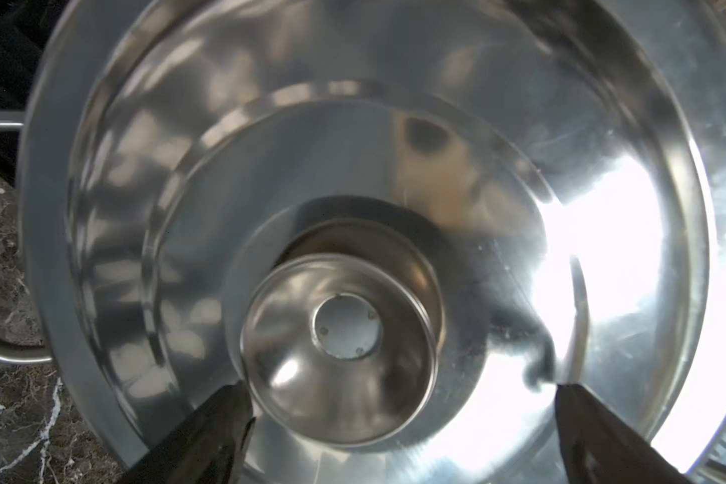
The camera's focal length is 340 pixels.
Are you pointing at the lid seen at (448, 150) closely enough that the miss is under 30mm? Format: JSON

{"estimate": false}

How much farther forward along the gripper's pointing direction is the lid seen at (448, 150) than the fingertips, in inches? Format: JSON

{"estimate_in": 1.6}

